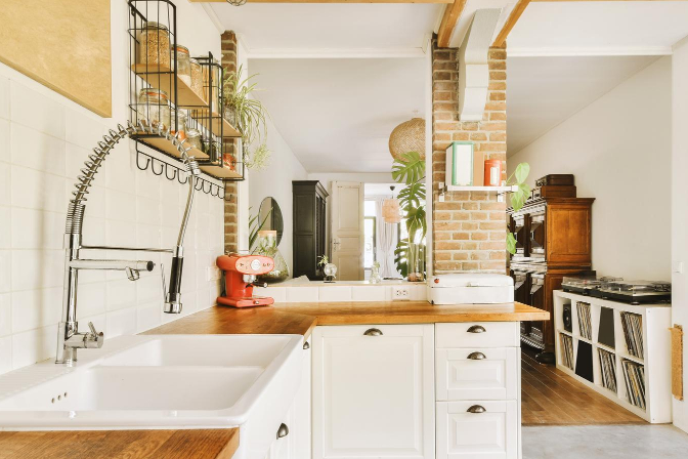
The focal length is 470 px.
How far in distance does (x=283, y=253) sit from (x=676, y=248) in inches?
181

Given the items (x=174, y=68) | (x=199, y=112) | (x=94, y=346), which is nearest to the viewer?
(x=94, y=346)

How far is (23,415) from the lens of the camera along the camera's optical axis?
84 centimetres

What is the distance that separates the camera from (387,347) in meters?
2.20

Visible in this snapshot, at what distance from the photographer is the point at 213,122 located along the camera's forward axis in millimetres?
2432

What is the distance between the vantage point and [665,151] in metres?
3.49

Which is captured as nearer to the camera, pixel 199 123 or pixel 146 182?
pixel 146 182

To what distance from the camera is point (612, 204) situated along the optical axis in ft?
14.1

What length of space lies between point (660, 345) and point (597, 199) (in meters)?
2.00

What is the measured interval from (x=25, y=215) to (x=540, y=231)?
4.72m

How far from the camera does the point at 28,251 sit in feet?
4.09

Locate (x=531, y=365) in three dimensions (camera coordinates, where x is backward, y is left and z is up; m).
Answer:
(-4.62, -1.94, -1.40)

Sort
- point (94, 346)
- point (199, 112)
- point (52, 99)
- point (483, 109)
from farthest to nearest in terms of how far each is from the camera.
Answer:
1. point (483, 109)
2. point (199, 112)
3. point (52, 99)
4. point (94, 346)

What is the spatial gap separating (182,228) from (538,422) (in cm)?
278

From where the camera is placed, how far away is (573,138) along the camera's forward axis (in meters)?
5.15

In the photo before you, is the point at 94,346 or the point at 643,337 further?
the point at 643,337

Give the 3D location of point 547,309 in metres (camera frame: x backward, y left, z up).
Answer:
(-4.63, -2.10, -0.83)

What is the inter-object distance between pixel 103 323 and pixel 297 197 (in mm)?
5657

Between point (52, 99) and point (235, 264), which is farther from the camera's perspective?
point (235, 264)

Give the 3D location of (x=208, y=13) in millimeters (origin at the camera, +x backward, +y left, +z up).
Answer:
(-2705, 722, 1157)

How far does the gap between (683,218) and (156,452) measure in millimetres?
3337

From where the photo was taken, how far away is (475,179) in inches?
106

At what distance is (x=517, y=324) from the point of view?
217cm
